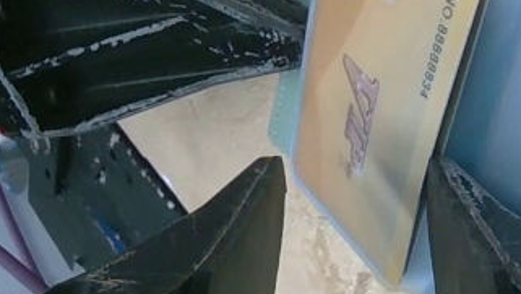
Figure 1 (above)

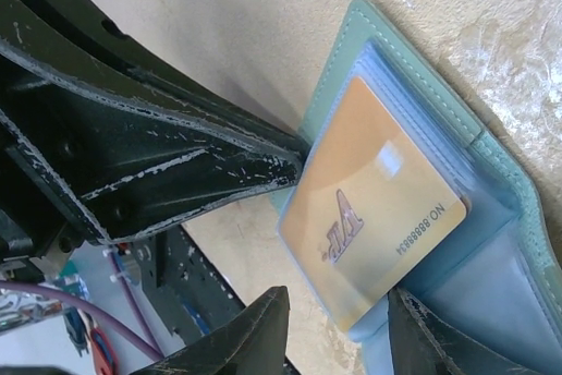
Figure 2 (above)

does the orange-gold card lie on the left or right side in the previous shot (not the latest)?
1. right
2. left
1.
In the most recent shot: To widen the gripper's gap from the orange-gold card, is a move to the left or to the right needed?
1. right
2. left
2.
